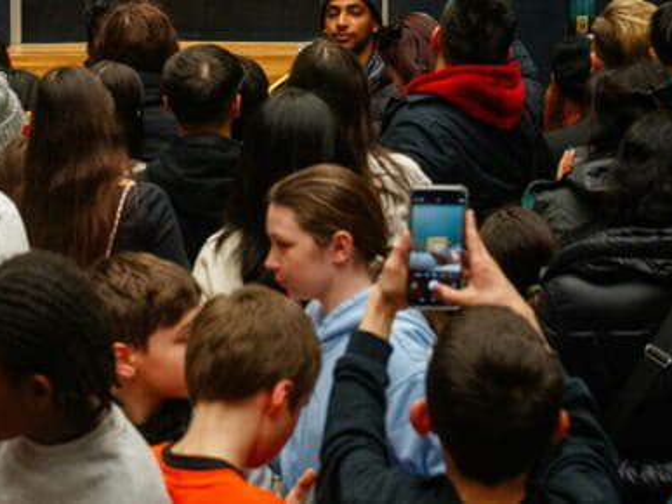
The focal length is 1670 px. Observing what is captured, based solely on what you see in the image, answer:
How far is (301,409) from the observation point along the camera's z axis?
10.2 ft

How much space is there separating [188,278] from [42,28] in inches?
263

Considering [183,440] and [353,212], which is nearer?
[183,440]

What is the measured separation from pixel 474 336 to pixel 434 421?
0.49 ft

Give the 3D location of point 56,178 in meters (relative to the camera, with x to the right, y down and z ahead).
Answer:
(-0.70, -0.18, 4.14)

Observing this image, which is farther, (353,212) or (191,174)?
(191,174)

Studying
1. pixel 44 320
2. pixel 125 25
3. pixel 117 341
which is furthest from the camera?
pixel 125 25

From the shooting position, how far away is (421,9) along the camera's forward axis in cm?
1044

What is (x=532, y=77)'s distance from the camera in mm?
7081

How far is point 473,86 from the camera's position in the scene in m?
5.38

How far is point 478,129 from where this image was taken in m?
5.45

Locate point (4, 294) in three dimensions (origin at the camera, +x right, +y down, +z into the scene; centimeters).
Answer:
(-54, 7, 271)

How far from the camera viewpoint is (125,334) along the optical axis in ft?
11.5

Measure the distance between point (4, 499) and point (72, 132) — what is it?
1.60 meters

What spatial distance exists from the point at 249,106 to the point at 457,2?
0.81 metres

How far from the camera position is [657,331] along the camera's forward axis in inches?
139

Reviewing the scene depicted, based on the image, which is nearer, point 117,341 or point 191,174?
point 117,341

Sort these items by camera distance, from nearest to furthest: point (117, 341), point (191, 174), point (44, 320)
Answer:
1. point (44, 320)
2. point (117, 341)
3. point (191, 174)

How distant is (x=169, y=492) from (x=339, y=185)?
0.98 meters

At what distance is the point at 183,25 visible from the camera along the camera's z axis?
32.4 ft

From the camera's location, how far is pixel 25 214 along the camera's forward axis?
4193 mm

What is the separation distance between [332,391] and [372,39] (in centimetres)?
462

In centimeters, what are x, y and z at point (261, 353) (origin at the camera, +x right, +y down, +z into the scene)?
(-13, 18, 294)
